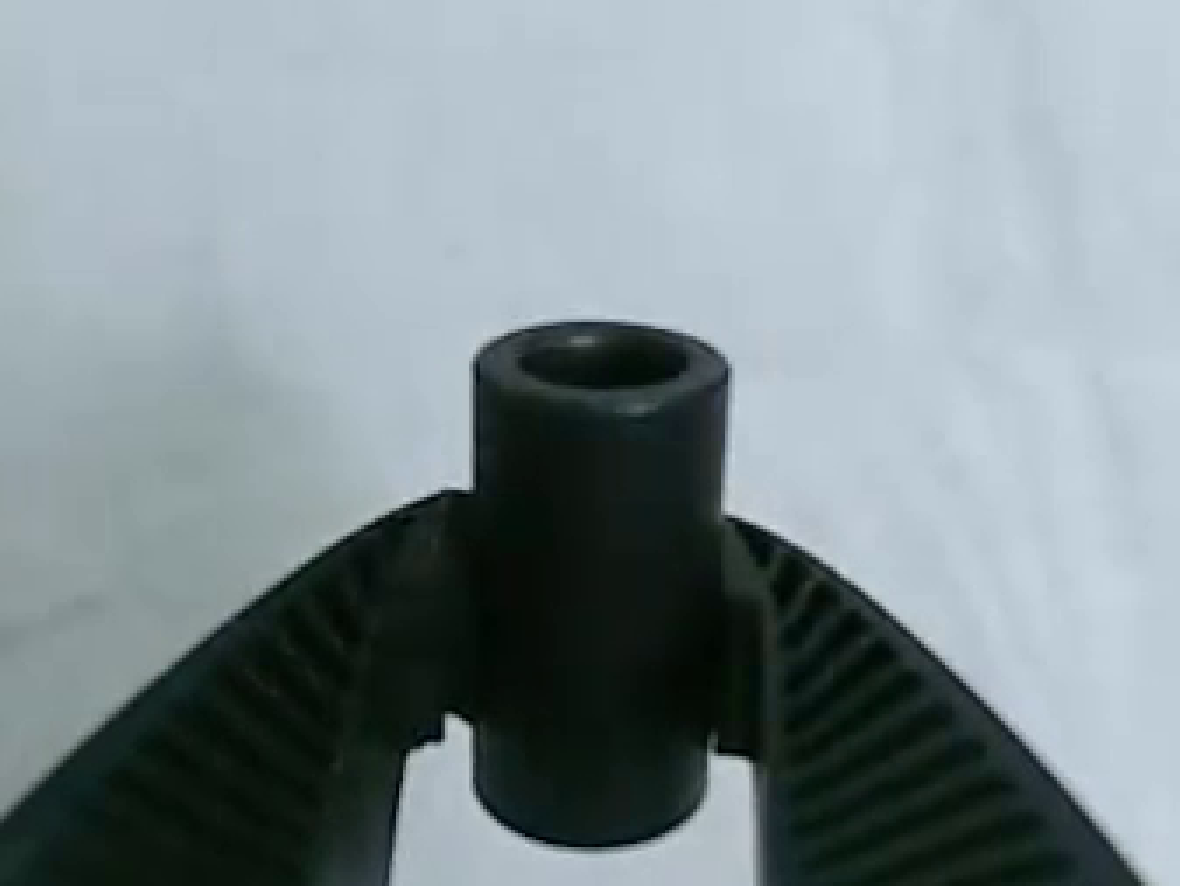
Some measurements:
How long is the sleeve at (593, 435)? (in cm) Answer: 4.4 cm
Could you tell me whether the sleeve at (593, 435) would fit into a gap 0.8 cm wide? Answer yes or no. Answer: no
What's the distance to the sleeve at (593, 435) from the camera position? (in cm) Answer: 12.0 cm
